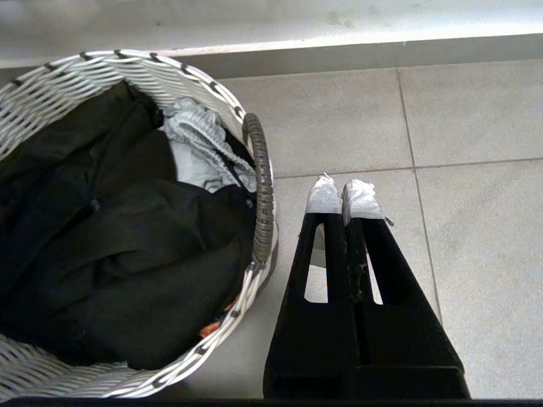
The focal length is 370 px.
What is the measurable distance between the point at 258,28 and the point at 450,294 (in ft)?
1.884

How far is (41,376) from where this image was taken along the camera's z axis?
13.79 inches

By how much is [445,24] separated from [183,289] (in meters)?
0.651

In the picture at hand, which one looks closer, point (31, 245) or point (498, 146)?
point (31, 245)

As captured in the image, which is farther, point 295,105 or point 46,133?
point 295,105

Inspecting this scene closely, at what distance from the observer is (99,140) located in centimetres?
40.1

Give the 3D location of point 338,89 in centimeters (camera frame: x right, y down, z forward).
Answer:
(14.0, -23.5, 74.2)

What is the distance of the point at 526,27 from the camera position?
638 millimetres

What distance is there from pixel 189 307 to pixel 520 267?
57.4 centimetres

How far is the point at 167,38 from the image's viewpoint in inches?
26.70

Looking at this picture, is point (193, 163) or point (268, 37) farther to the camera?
point (268, 37)

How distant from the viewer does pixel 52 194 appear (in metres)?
0.389

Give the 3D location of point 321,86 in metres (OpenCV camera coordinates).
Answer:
(0.105, -0.241, 0.747)

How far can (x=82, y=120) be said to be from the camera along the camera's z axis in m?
0.397

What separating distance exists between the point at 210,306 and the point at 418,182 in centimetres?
49.7

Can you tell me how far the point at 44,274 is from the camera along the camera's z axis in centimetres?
35.3

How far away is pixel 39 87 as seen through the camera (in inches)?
16.30

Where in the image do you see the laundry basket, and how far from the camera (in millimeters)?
[115,61], 400 millimeters
